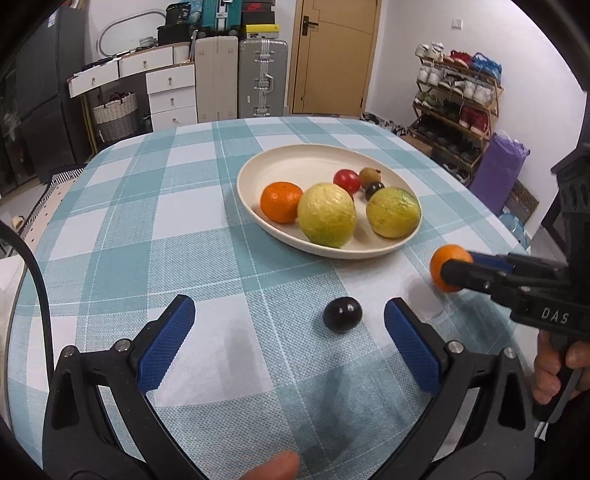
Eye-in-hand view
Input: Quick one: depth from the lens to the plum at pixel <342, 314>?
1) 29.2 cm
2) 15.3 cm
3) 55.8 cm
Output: 2
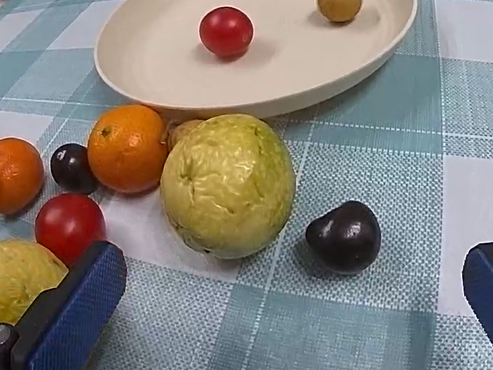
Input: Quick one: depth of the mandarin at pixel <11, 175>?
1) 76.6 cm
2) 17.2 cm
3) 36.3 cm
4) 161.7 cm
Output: 2
